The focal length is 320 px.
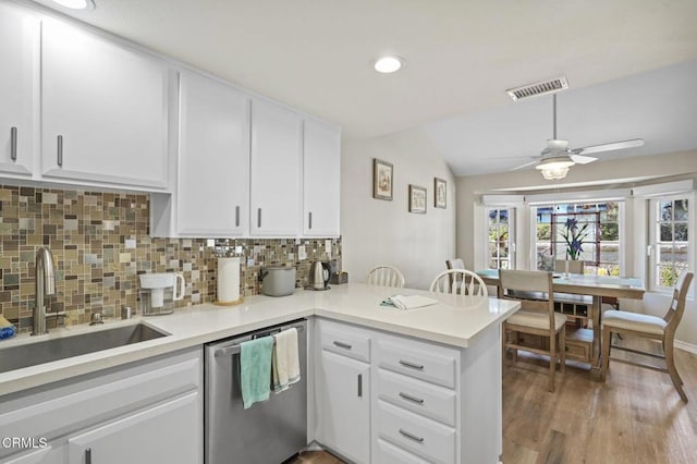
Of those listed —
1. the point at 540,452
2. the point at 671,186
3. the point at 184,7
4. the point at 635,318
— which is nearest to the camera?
the point at 184,7

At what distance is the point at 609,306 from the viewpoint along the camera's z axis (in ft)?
15.0

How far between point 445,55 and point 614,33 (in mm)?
729

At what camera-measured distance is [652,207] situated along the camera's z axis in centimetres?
440

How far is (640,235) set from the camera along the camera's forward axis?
4488 millimetres

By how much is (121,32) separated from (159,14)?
0.26m

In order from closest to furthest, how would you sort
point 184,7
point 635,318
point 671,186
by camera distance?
point 184,7
point 635,318
point 671,186

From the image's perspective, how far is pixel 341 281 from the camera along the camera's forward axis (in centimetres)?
283

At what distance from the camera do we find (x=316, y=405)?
1.96 m

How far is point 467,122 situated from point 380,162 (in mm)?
1534

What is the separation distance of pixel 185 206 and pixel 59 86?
0.68 metres

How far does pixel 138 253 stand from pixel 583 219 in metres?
5.90

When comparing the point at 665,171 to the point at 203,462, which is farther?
the point at 665,171

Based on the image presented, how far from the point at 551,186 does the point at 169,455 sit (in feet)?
18.4

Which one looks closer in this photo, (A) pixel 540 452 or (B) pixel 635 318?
(A) pixel 540 452

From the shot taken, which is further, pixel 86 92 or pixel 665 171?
pixel 665 171

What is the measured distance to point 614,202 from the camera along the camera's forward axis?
15.7 feet

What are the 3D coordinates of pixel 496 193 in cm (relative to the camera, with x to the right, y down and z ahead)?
(250, -66, 550)

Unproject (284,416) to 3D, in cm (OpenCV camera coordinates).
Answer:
(-35, 102, 179)

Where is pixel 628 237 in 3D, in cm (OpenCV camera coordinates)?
(399, 9, 461)

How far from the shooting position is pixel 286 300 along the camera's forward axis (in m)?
2.17

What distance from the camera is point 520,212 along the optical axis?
216 inches

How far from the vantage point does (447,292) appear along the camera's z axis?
7.95ft
